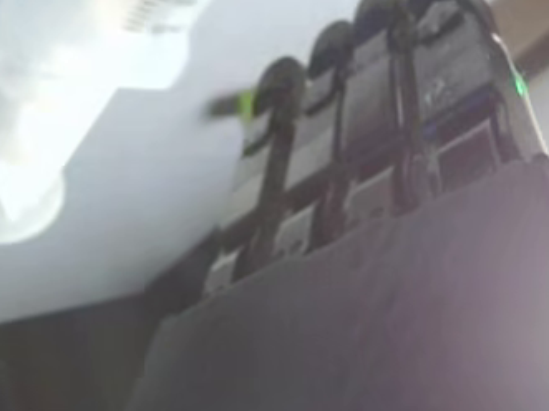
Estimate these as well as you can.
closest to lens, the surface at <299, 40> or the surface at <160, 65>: The surface at <160, 65>
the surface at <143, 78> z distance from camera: 0.205 metres
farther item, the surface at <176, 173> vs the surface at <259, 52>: The surface at <176, 173>
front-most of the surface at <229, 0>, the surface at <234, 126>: The surface at <229, 0>
